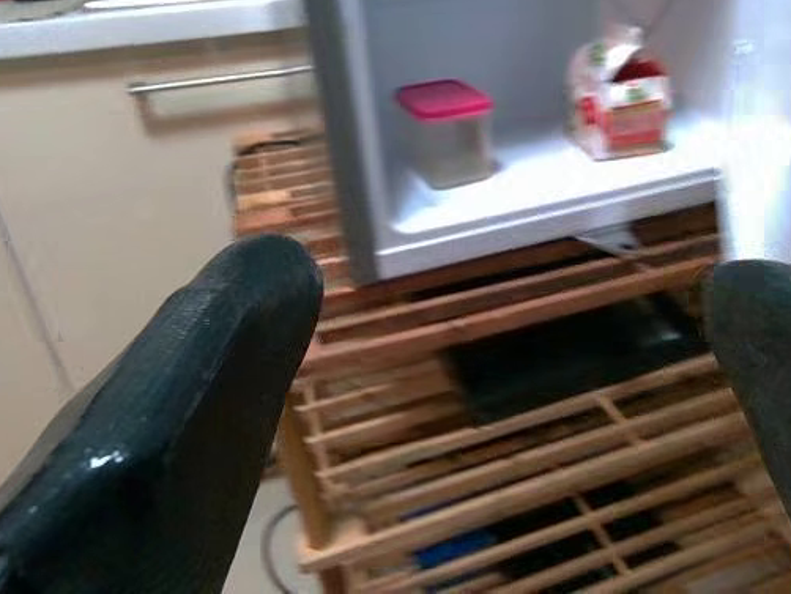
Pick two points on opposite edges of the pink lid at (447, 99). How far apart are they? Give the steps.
Actual span ≈ 7.1 cm
Edges: (399, 103), (489, 97)
Span in the image = √((489 − 399)² + (103 − 97)²) = 90 px
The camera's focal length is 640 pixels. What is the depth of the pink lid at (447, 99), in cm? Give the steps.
Distance from the camera = focal length × actual span ÷ span in the image = 640 × 7.1 ÷ 90 = 50.5 cm
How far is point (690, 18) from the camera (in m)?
0.590
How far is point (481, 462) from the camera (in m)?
0.569
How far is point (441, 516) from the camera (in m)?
0.489
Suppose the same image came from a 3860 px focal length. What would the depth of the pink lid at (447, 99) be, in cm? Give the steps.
Distance from the camera = focal length × actual span ÷ span in the image = 3860 × 7.1 ÷ 90 = 304.5 cm
